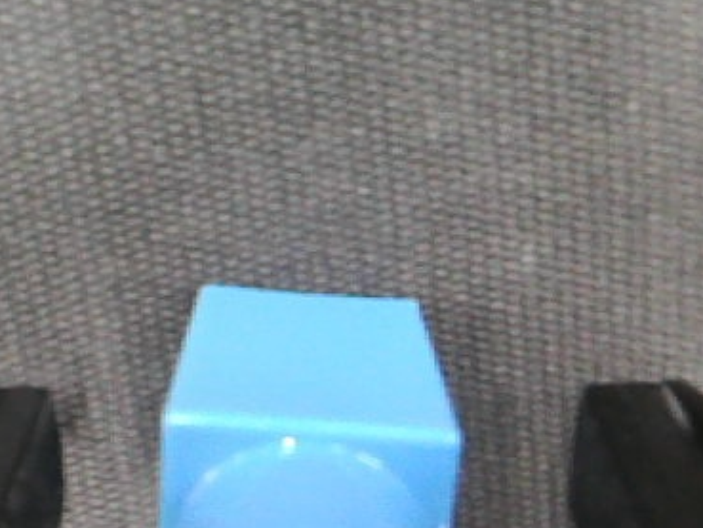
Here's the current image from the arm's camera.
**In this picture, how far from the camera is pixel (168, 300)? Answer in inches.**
5.2in

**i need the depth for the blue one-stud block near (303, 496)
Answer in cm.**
9.1cm

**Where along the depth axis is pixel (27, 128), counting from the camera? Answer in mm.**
126mm

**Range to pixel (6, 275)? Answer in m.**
0.133m

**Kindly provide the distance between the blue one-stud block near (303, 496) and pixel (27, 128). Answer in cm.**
6.6cm

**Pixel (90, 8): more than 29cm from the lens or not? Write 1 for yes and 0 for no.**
0

